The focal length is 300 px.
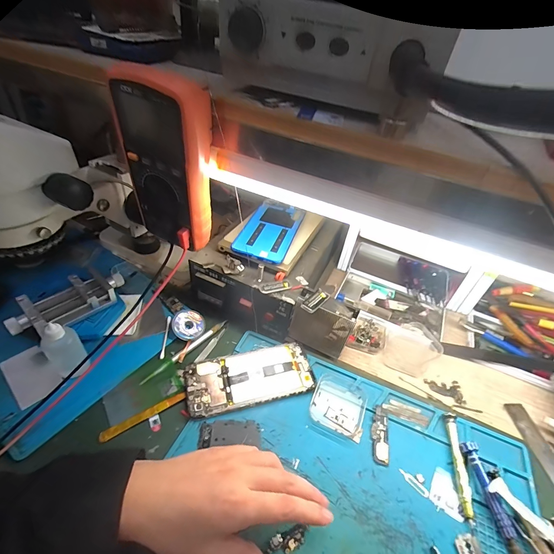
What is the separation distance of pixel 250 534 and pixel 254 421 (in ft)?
0.34

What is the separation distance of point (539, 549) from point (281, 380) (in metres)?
0.29

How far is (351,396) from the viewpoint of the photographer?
0.40 m

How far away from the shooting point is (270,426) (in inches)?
14.13

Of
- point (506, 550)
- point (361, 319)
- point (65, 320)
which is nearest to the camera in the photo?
point (506, 550)

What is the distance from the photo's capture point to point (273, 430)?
0.36 metres

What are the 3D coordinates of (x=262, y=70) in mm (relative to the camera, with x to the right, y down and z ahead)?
(-12, -181, 267)

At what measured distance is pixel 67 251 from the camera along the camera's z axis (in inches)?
20.56

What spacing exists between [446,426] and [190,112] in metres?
0.44

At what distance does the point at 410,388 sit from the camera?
42.3 centimetres

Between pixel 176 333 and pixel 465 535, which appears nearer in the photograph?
pixel 465 535

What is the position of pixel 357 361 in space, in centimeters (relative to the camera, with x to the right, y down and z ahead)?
(11.9, 12.3, 44.7)

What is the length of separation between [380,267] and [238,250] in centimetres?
35.4

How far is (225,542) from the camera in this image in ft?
0.82

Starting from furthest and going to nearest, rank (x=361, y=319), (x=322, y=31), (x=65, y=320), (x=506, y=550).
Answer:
(x=361, y=319), (x=65, y=320), (x=506, y=550), (x=322, y=31)

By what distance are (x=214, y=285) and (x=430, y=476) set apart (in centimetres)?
34.9

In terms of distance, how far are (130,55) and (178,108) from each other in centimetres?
15.2

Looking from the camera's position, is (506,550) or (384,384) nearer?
(506,550)

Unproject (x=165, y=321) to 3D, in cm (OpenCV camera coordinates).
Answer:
(-16.5, 6.5, 45.2)

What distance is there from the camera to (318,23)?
0.23 metres

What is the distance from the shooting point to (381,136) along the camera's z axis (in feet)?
0.81

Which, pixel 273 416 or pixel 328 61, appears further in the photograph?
pixel 273 416

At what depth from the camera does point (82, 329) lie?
41.0cm
